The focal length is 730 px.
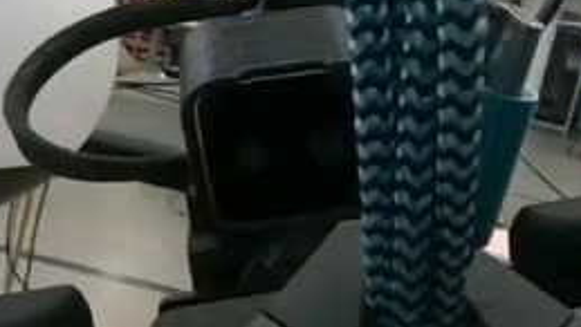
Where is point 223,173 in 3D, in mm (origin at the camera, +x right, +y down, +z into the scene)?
(-15, 2, 164)

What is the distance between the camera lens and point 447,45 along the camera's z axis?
0.068 metres

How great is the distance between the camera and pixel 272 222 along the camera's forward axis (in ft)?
0.557

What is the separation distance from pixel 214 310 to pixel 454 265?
0.322 ft

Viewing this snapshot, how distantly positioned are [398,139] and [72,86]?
367 millimetres

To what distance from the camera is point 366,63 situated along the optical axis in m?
0.072

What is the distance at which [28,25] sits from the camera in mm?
392

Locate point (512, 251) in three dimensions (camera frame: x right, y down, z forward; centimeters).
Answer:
(5.0, 2.0, 16.1)

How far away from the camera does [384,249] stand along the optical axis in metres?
0.078

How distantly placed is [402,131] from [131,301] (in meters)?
2.729

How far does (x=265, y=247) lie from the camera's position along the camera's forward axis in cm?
17.2

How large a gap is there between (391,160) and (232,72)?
0.089 metres

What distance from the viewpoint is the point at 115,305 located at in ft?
8.637

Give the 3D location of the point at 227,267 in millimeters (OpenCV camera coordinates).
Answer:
(-15, 24, 174)

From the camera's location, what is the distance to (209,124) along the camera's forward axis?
0.522ft

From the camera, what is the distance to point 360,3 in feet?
0.231
